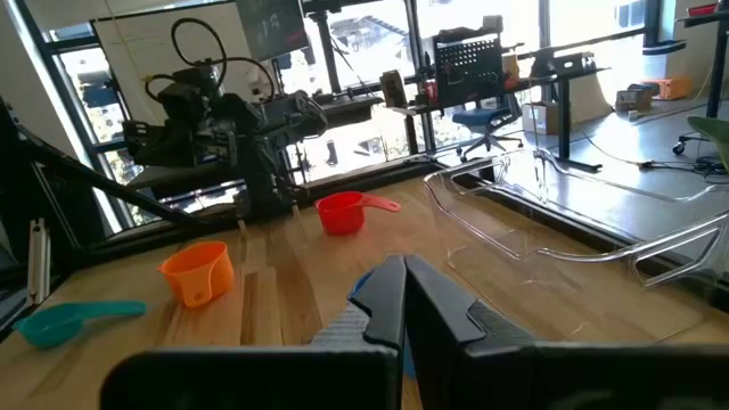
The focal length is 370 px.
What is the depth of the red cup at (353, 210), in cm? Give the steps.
Physical span ≈ 11.3 cm
Edges: (321, 221), (387, 199)
Span in the image = √((387 − 321)² + (221 − 199)²) = 70 px
Depth = focal length × physical span / span in the image = 370 × 11.3 / 70 = 59.7 cm
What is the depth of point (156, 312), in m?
0.482
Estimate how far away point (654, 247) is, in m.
0.372
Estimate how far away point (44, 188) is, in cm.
62.2
